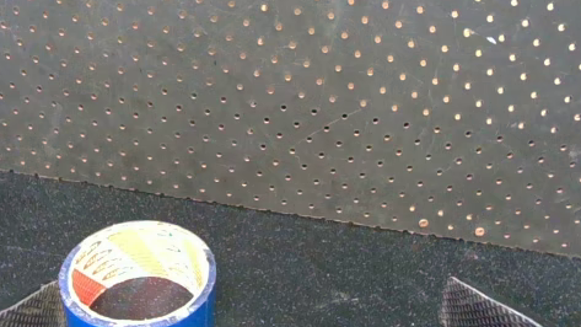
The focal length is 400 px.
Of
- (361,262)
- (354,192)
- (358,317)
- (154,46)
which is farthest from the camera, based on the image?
(354,192)

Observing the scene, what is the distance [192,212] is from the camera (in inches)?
14.46

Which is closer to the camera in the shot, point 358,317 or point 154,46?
point 358,317

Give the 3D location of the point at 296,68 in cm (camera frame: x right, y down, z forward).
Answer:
(0.4, -7.6, 32.4)

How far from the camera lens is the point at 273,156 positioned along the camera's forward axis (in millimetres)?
359

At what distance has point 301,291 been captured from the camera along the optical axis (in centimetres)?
30.5

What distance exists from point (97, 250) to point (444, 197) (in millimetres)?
287

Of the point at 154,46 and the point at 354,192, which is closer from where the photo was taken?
the point at 154,46

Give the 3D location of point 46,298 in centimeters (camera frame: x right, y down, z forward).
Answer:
(-5.4, 3.0, 8.3)

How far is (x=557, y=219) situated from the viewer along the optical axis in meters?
0.376

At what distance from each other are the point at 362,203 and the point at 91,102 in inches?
10.31

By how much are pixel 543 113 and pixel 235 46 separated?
249 mm

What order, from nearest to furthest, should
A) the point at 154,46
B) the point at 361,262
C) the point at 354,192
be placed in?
the point at 154,46 → the point at 361,262 → the point at 354,192

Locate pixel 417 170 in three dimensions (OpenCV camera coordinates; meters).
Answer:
(0.108, 0.006, 0.359)

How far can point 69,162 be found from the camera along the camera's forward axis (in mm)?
372

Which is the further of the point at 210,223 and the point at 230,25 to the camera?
the point at 210,223

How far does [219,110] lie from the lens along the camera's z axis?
34.3 centimetres

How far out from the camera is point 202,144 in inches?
14.09

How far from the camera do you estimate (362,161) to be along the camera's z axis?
35.8 centimetres

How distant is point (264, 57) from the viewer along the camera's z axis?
1.054ft

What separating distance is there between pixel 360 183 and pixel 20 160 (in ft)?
1.078

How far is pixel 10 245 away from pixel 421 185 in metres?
0.345

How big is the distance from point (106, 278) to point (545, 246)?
14.97 inches
